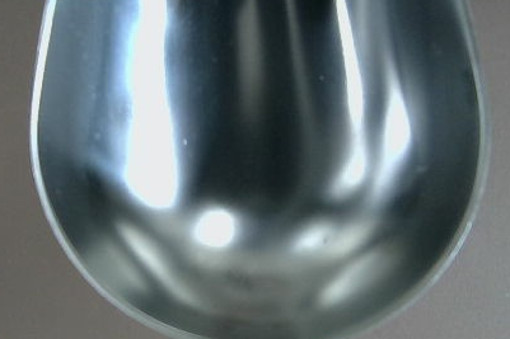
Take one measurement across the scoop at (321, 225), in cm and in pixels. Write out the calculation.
Physical size: about 10.7 cm
Edge pixels: (51, 225), (468, 225)
Apparent size = 468 - 51 = 417 px
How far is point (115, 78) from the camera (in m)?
0.14
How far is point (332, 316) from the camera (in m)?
0.13
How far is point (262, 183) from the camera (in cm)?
13.5
